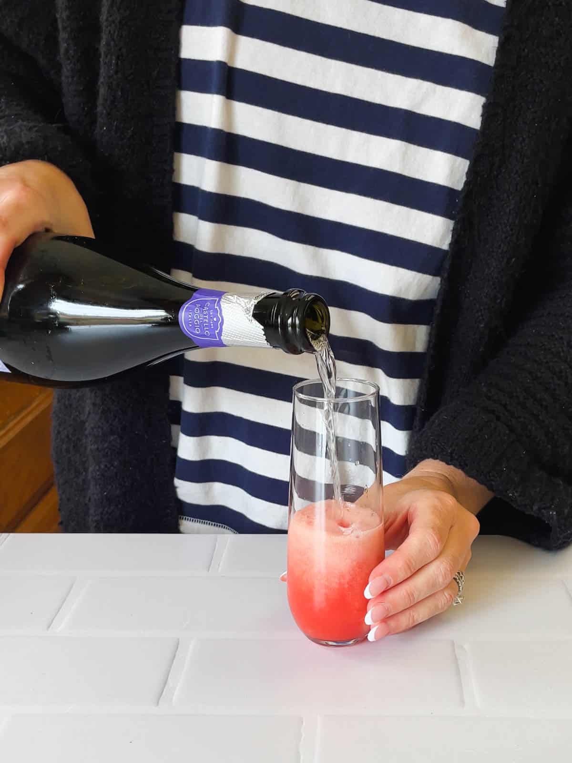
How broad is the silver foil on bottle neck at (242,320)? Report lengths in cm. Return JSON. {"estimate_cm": 3.3}
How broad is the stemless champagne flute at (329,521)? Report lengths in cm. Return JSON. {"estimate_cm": 5.1}
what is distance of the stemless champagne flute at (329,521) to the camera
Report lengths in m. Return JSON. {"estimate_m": 0.654}
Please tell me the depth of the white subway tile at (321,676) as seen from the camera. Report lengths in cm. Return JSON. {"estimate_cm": 63.5}
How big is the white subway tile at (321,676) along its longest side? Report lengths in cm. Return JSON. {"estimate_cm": 14.8}
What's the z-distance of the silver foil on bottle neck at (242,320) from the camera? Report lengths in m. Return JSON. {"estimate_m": 0.663}
